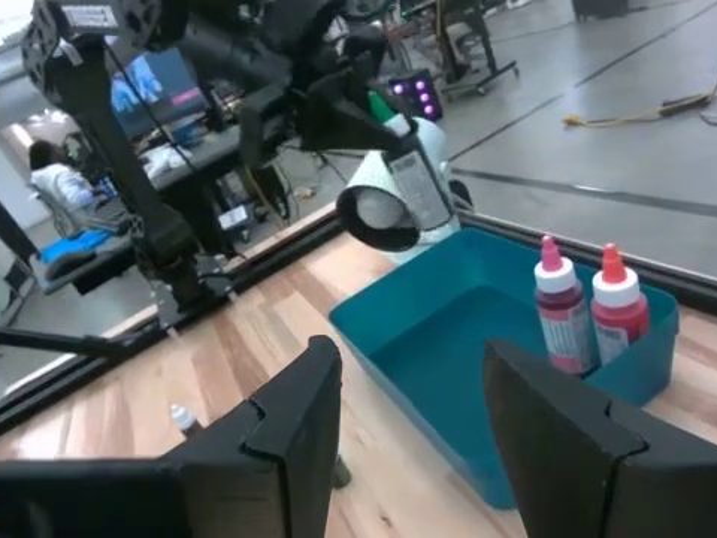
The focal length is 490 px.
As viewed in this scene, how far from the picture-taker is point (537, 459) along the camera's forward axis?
79mm

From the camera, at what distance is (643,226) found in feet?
7.12

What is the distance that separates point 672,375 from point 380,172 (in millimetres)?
355

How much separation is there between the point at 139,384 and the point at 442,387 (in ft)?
1.46

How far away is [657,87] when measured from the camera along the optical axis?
3.42 metres

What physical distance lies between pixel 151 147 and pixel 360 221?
1.00 m

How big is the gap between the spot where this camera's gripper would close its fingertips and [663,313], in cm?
30.2

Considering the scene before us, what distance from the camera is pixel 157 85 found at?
122.3cm

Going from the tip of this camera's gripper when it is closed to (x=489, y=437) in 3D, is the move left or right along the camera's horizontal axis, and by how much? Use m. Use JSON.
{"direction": "right", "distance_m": 0.089}

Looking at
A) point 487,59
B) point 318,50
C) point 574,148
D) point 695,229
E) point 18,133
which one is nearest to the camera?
point 318,50

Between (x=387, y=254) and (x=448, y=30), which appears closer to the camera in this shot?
(x=387, y=254)

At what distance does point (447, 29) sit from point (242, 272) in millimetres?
5049

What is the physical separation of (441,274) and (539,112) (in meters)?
3.88

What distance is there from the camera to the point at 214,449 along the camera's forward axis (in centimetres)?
6.1

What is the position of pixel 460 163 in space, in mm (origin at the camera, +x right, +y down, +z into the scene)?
(772, -793, 3663)

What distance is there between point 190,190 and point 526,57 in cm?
483.2

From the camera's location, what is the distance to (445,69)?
510.3 centimetres

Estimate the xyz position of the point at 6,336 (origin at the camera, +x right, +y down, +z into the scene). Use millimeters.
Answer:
(-498, 96, 690)

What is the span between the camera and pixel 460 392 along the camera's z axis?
0.43 metres

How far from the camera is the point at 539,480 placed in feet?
0.26

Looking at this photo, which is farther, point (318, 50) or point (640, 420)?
point (318, 50)

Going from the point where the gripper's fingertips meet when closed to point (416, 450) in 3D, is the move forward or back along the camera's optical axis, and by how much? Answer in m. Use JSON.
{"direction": "forward", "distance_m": 0.283}

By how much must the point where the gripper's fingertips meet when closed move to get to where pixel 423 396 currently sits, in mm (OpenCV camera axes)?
(47, 97, 332)

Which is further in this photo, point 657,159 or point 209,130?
point 657,159

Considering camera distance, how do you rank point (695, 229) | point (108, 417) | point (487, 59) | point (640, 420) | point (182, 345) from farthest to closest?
point (487, 59) > point (695, 229) > point (182, 345) > point (108, 417) > point (640, 420)

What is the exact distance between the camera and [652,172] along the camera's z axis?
8.243 ft

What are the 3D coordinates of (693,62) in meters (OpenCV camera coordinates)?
(2.492, -1.537, 3.550)
